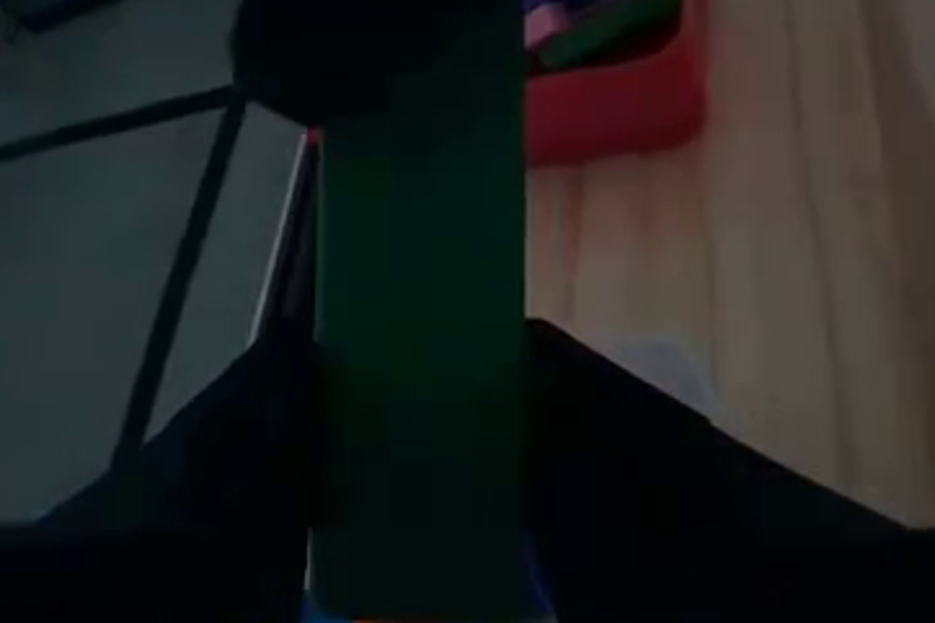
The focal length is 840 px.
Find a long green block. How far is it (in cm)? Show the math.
Position in the image: (419, 541)
Edges: (318, 310), (522, 305)
Size in the image = √((522 − 318)² + (310 − 305)²) = 204 px
Physical size ≈ 2.4 cm
Depth = focal length × physical size ÷ size in the image = 840 × 2.4 ÷ 204 = 9.9 cm
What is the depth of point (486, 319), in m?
0.097
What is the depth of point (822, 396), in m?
0.279
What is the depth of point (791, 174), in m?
0.324
